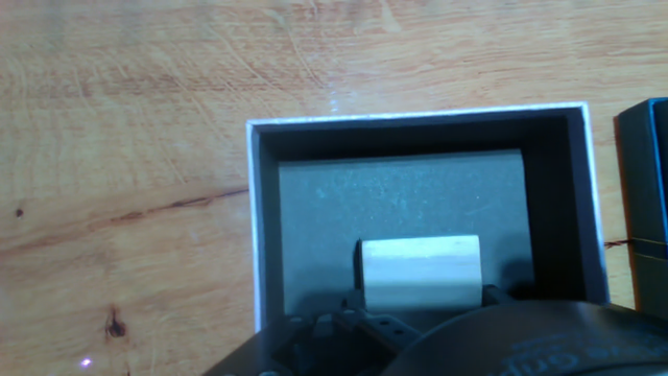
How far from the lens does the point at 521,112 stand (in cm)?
20.4

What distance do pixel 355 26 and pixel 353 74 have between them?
30 millimetres

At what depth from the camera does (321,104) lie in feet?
0.920

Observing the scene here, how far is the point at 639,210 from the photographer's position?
0.261 m

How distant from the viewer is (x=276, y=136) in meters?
0.216

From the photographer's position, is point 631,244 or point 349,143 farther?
point 631,244

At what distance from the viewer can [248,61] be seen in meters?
0.283

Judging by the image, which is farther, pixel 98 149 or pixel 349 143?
pixel 98 149

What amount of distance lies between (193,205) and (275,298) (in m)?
0.081

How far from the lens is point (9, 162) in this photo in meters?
0.276

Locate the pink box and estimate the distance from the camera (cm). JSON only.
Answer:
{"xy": [419, 118], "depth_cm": 20.4}

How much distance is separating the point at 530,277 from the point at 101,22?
0.291m

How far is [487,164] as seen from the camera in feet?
0.886

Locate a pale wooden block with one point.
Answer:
(420, 268)

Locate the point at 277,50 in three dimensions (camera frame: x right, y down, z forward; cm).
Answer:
(-3.8, -8.3, 28.3)

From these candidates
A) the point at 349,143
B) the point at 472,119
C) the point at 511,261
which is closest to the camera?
the point at 472,119

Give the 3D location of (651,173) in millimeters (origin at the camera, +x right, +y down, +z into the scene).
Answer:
(163, -8, 248)

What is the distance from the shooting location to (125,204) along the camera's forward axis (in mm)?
274

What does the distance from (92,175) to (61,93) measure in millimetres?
53
